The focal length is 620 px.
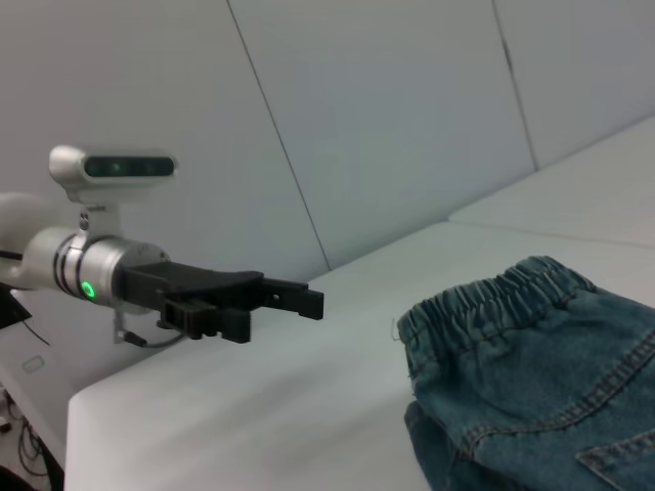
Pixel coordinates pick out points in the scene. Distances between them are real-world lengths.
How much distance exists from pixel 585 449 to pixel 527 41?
30.92 inches

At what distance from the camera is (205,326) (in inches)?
16.00

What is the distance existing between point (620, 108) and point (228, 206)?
70.2 cm

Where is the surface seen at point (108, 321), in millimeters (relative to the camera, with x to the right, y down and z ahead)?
(-303, 101, 839)

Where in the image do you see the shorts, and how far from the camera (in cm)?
[533, 377], 43.6 cm

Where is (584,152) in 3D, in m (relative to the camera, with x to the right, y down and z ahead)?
(0.418, -0.157, 1.043)

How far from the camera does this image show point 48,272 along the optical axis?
49.7 centimetres

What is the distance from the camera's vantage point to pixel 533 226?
2.607ft

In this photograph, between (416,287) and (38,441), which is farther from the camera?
(38,441)

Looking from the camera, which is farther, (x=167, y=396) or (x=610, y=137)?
(x=610, y=137)

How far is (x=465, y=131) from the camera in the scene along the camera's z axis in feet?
3.25

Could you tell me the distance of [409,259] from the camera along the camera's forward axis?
2.776ft

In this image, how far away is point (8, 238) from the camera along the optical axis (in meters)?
0.53

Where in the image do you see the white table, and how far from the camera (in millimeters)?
(257, 408), 589 millimeters

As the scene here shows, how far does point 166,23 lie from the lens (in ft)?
2.63

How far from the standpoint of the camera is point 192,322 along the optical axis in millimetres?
402

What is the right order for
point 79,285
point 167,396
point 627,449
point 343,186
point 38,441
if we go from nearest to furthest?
point 627,449 → point 79,285 → point 167,396 → point 343,186 → point 38,441

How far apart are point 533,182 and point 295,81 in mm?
410

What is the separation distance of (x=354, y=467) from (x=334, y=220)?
0.54 metres
